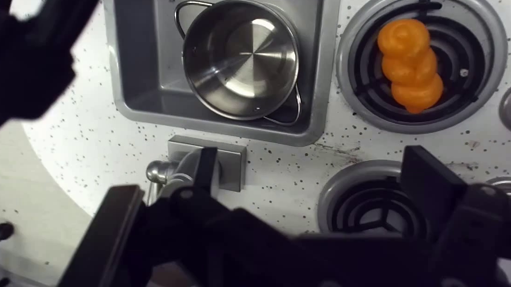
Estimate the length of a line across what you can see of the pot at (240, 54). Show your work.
Real size ~ 13.0 cm
Edges: (183, 64), (298, 61)
Size in pixels = sqrt((298 - 183)**2 + (64 - 61)**2) = 115 px
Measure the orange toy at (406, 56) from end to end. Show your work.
Real size ~ 7.8 cm
Edges: (396, 20), (422, 110)
Size in pixels = sqrt((422 - 396)**2 + (110 - 20)**2) = 94 px
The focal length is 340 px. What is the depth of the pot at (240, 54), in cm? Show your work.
Depth = focal length * real size / size in pixels = 340 * 13.0 / 115 = 38.4 cm
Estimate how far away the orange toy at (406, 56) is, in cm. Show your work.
Depth = focal length * real size / size in pixels = 340 * 7.8 / 94 = 28.2 cm
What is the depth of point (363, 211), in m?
0.35
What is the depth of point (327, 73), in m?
0.33
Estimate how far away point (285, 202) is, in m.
0.39
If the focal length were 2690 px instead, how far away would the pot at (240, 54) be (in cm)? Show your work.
Depth = focal length * real size / size in pixels = 2690 * 13.0 / 115 = 304.1 cm
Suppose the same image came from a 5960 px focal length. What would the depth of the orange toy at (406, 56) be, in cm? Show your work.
Depth = focal length * real size / size in pixels = 5960 * 7.8 / 94 = 494.6 cm
